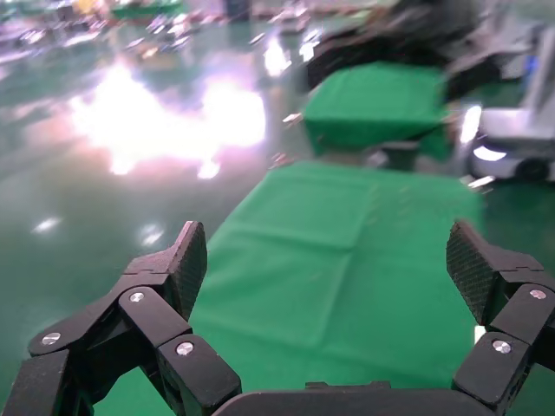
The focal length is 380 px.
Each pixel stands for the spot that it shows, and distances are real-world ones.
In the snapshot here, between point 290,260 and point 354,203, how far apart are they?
251mm

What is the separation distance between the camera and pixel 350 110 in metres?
1.386

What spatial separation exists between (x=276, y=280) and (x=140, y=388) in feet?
0.955

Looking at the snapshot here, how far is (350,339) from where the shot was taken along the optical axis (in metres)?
0.623

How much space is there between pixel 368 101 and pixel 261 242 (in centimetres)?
86.6

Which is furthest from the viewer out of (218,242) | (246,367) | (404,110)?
(404,110)

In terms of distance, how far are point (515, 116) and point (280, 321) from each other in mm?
1763

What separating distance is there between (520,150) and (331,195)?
1.280m

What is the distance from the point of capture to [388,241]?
31.75 inches

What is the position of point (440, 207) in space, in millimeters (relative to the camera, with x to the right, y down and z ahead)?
(395, -1, 887)

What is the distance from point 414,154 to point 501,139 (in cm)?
63.5

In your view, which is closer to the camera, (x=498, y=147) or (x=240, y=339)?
(x=240, y=339)

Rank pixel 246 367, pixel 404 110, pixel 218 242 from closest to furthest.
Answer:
pixel 246 367
pixel 218 242
pixel 404 110

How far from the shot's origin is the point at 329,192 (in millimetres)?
967

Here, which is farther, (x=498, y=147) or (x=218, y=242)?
(x=498, y=147)

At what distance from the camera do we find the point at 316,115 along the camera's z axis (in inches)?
54.46

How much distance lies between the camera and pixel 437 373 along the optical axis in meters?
0.559

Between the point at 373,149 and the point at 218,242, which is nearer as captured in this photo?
the point at 218,242

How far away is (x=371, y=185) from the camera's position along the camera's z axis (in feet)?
3.230

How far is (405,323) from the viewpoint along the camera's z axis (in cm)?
63.4

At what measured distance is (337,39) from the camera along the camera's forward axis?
0.302 m

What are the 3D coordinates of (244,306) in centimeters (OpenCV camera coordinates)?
(-5.8, 18.0, 69.3)

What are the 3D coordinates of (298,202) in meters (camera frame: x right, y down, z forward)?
(0.054, -0.014, 0.942)
